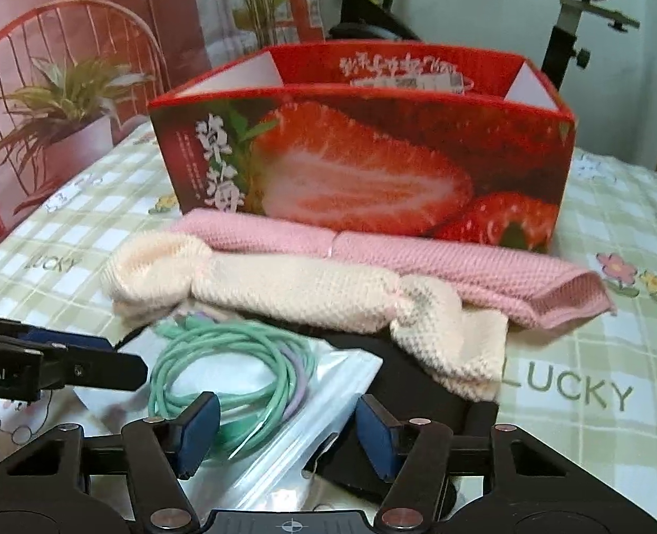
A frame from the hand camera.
Say the depth of the point at column 105, row 378. (Unit: meters) Leave out the unit.
0.156

In this image, which is closer: the point at column 318, row 76 or the point at column 268, row 29?
point at column 318, row 76

So how far away from us is the point at column 477, row 253 in this picture? (Unit: meters) Leave out the unit.
0.239

Where along the depth axis is the point at column 75, row 213, counting from the camera? (Unit: meters) Leave out the unit.
0.422

Checking: how far is the point at column 500, row 123 from my camera right now? (Unit: meters) Leave out the unit.
0.201

the point at column 71, row 327 further than 0.5 m from cam
Answer yes or no.
no

Next, the distance between the point at column 477, row 253 and the point at column 105, row 378. (Unit: meters) Leave out the unit.
0.224

